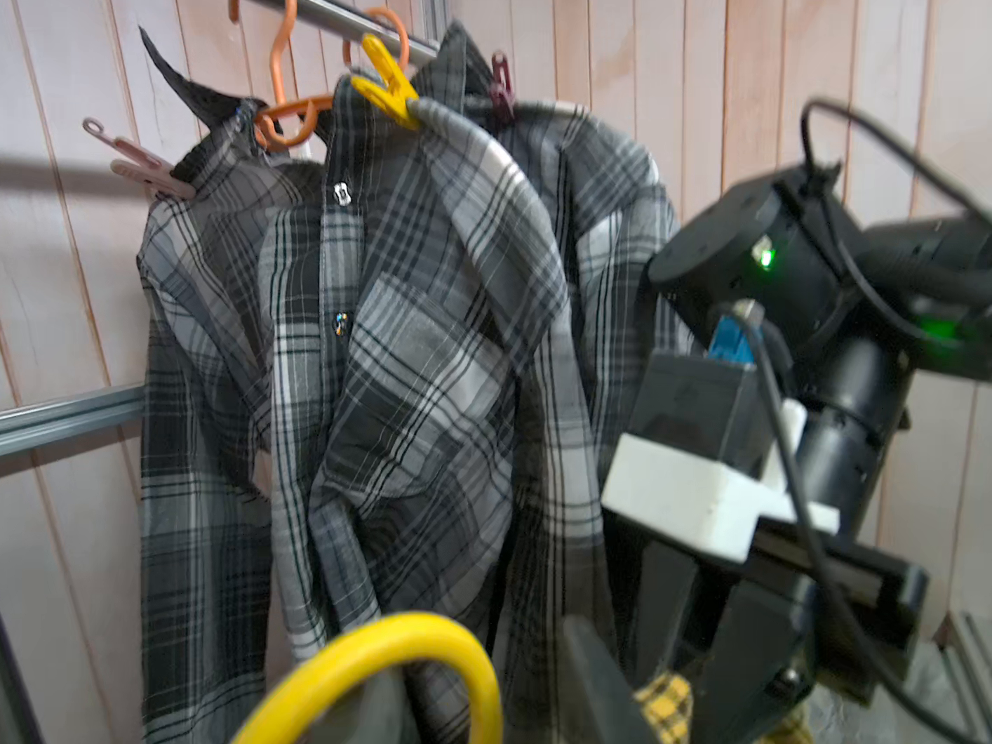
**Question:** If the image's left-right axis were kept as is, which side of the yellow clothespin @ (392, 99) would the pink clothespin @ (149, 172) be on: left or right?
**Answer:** left

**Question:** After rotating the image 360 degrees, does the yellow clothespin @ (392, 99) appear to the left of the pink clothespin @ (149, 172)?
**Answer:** no

